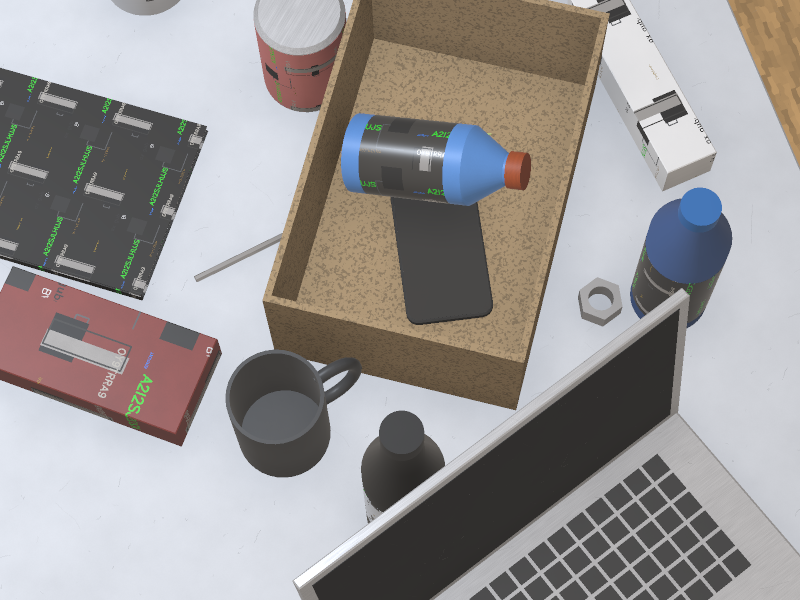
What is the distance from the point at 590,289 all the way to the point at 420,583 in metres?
0.29

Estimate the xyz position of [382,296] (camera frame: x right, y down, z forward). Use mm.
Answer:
(-14, -3, 1458)

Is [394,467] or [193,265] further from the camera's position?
[193,265]

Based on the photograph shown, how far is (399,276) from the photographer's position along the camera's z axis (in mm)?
1463

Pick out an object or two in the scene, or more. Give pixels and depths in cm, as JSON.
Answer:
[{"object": "nut", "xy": [600, 289], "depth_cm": 145.0}, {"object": "mug", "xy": [284, 409], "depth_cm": 142.4}]

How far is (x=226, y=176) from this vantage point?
150.0cm

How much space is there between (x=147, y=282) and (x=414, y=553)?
0.36 m

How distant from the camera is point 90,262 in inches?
57.64

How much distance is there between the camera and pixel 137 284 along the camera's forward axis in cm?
145.7

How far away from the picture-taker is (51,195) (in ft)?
4.87

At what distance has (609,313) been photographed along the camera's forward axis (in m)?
1.44

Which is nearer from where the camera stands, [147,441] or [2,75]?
[147,441]

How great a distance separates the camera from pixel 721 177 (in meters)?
1.49

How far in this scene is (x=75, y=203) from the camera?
1.48 meters

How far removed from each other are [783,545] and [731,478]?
2.53 inches

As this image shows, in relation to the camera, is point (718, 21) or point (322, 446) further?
point (718, 21)

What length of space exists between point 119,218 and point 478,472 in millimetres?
428

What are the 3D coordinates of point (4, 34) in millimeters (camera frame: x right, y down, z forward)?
(-343, -230, 1550)
